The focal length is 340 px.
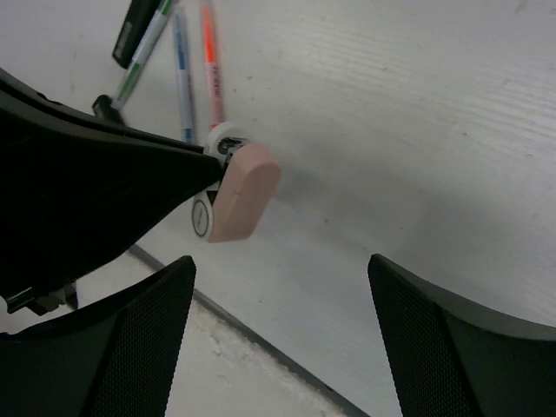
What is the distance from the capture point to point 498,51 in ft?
0.58

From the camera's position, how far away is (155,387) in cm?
10.2

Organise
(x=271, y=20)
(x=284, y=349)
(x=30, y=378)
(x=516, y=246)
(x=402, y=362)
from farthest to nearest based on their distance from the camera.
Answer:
(x=284, y=349), (x=271, y=20), (x=516, y=246), (x=402, y=362), (x=30, y=378)

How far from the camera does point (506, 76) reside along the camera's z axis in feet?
0.58

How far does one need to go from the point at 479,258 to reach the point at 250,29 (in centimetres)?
21.7

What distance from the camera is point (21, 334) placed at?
70 mm

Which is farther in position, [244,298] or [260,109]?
[244,298]

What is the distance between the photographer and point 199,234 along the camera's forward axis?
0.18 m

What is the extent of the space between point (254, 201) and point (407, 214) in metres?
0.10

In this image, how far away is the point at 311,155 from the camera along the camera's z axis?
0.778 feet

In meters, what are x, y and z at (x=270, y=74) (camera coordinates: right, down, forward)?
(-0.010, -0.100, 0.244)

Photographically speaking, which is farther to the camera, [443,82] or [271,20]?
[271,20]

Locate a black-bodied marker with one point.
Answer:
[135,30]

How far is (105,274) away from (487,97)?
37.1cm

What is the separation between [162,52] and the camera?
29.2 centimetres

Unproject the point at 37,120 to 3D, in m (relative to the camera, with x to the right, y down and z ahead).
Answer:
(-0.088, -0.033, 0.120)

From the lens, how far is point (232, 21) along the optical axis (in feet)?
0.83

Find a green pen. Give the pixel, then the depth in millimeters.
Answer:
[143, 56], 299 millimeters

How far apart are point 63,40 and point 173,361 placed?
38.8 cm
